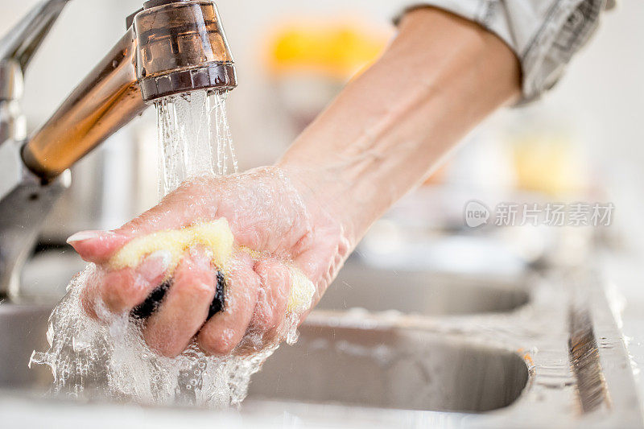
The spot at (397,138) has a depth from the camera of 0.628 metres.
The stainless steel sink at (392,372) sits 0.635 metres from the camera.
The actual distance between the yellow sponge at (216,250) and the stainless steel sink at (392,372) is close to 0.210 metres.
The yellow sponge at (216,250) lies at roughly 0.464 metres from the camera.
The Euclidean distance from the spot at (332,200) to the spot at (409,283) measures 0.226 metres.
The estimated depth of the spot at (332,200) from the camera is 0.572 metres.
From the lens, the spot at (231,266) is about 0.468 metres away.
